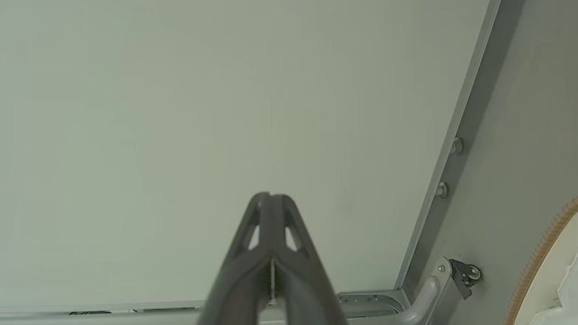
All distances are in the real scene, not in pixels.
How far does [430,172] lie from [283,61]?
0.387 metres

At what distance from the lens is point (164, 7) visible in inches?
20.86

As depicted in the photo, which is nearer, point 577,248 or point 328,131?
point 577,248

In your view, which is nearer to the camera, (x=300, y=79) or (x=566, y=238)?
(x=566, y=238)

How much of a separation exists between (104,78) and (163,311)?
561 millimetres

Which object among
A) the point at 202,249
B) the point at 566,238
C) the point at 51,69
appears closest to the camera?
the point at 566,238

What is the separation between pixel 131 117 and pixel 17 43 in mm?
197

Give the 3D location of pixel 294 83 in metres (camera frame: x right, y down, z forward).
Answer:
(0.009, -0.135, 0.623)

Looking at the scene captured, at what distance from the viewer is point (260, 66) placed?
600 millimetres

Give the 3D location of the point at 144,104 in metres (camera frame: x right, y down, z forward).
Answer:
(-0.246, -0.098, 0.595)

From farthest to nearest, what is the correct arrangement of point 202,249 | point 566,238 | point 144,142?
1. point 202,249
2. point 144,142
3. point 566,238

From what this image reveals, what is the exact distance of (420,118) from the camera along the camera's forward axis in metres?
0.690

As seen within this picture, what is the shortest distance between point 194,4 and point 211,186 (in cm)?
33.0

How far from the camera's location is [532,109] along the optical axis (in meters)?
0.613

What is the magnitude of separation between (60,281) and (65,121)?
1.302 ft

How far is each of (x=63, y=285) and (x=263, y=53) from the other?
2.206ft

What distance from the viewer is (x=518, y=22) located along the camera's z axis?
0.639 meters

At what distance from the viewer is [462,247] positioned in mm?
783

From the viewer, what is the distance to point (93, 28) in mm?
523

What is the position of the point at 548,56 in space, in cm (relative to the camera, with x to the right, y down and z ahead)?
(39.8, -16.3, 57.9)

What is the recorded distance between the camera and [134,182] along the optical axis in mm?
660

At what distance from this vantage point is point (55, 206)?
0.652m

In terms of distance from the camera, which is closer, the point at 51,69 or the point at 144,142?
the point at 51,69
